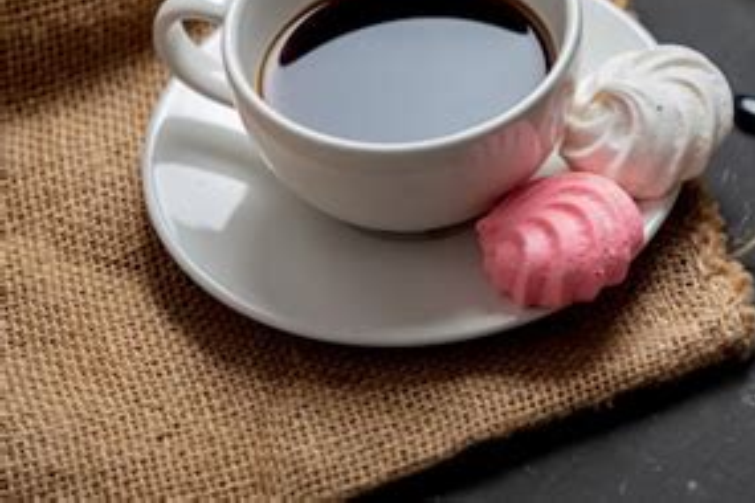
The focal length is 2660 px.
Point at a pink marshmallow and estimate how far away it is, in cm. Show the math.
Position in the image: (560, 239)
Edges: (486, 263), (639, 215)
Size in pixels = √((639 − 486)² + (263 − 215)²) = 160 px
Physical size ≈ 4.5 cm
Distance = focal length × physical size / size in pixels = 2660 × 4.5 / 160 = 74.8 cm
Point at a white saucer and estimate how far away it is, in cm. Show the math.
Position in the image: (324, 250)
Edges: (160, 234), (658, 228)
Size in pixels = √((658 − 160)² + (234 − 228)²) = 498 px
Physical size ≈ 14.4 cm
Distance = focal length × physical size / size in pixels = 2660 × 14.4 / 498 = 76.9 cm
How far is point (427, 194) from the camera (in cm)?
74.5
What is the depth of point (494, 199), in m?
0.762
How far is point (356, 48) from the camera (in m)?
0.784
